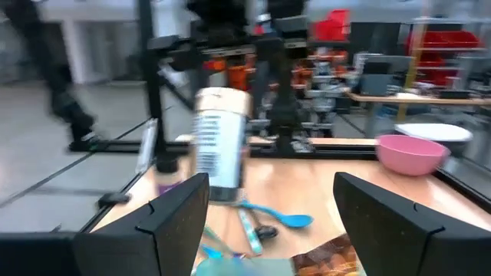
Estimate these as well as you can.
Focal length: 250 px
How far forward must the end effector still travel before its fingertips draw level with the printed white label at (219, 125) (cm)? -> 11.2 centimetres or so.
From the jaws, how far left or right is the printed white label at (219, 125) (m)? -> It comes to 0.035 metres left.
